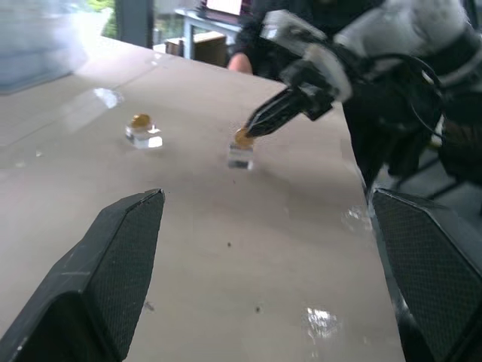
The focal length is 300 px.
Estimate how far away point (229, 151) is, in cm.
34.1
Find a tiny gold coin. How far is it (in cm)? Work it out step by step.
Pixel: (243, 141)
Edges: (237, 132), (249, 146)
Size in pixels = sqrt((249 - 237)**2 + (146 - 132)**2) = 18 px
Physical size ~ 2.2 cm
Depth = focal length * physical size / size in pixels = 300 * 2.2 / 18 = 36.7 cm
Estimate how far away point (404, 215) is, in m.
0.082
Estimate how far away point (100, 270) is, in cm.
6.0
